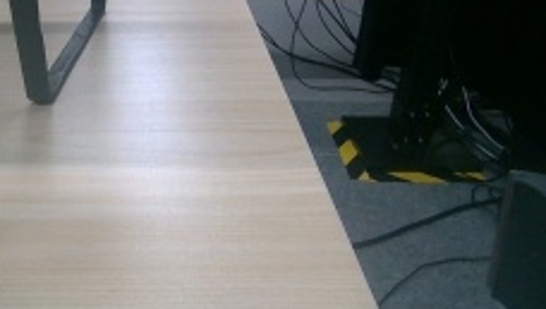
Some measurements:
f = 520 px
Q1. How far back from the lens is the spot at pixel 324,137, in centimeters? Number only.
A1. 154.6

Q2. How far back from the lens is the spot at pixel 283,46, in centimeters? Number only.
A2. 163.2

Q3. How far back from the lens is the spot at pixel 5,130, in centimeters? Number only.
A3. 21.7

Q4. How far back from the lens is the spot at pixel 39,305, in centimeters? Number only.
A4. 13.4

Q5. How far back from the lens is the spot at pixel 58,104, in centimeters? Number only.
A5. 24.4

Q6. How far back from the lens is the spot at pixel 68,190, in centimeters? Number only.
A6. 18.1

